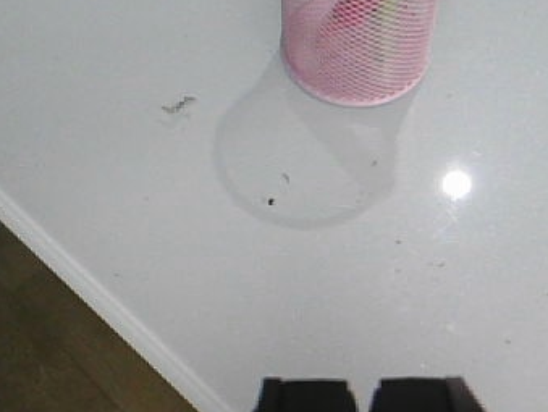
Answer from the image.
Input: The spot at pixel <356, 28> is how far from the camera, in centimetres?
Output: 36.9 cm.
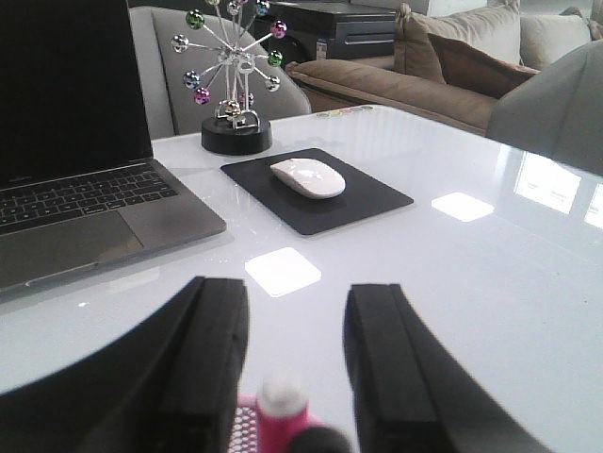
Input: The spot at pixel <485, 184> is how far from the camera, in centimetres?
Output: 61.1 cm.
